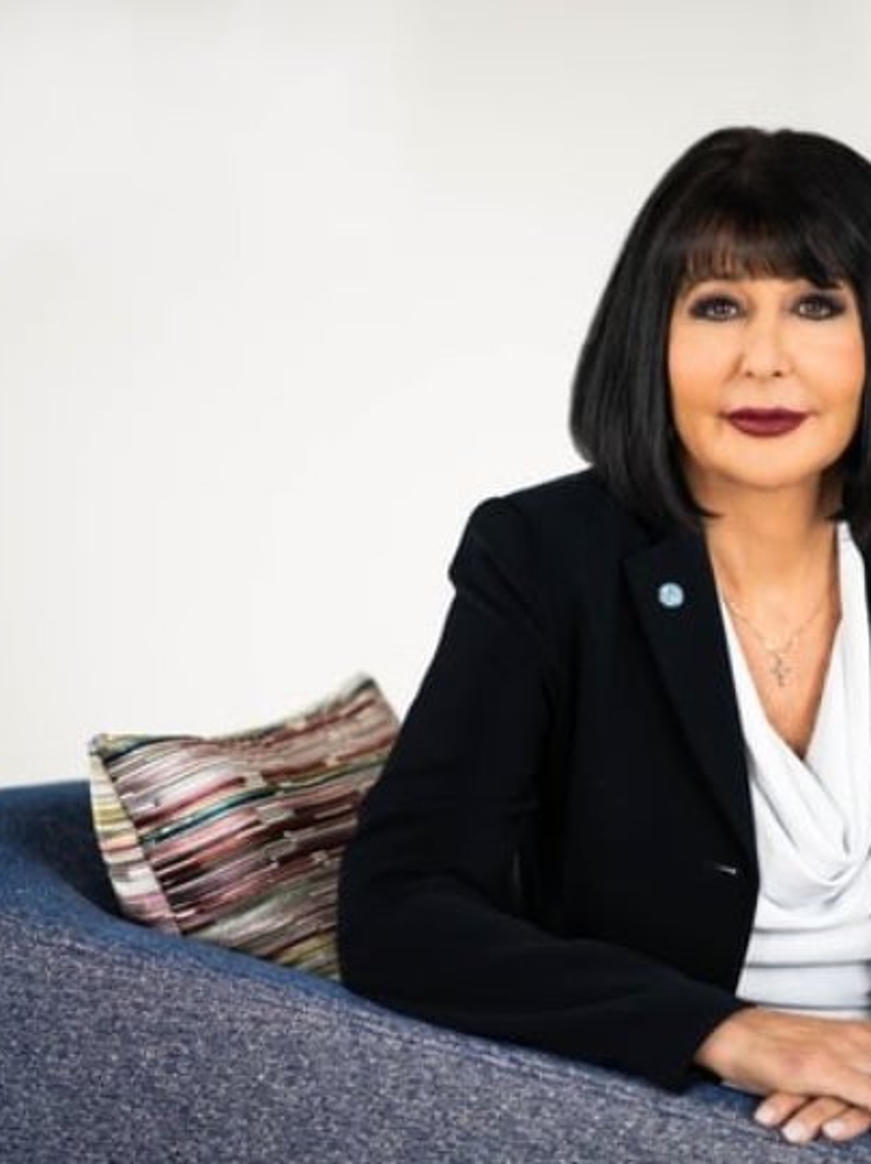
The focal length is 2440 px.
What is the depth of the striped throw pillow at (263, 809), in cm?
212.3
